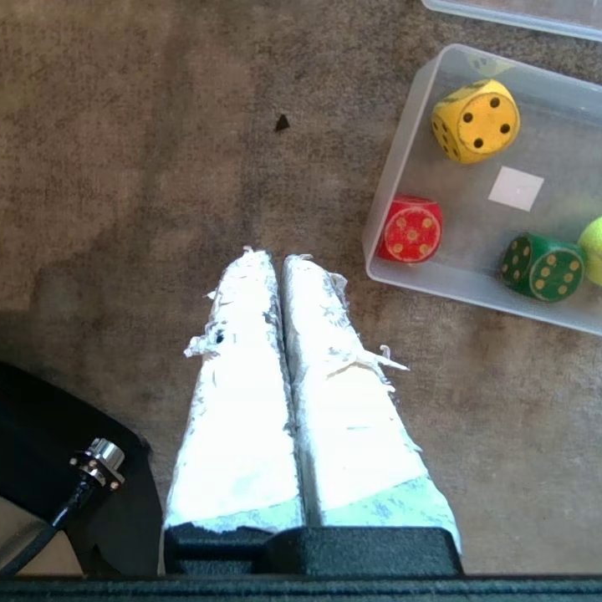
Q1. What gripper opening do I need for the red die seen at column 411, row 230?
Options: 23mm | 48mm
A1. 48mm

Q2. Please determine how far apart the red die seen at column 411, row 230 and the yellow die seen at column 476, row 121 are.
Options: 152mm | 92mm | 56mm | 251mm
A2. 92mm

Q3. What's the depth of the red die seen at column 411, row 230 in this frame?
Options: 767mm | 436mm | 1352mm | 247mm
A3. 436mm

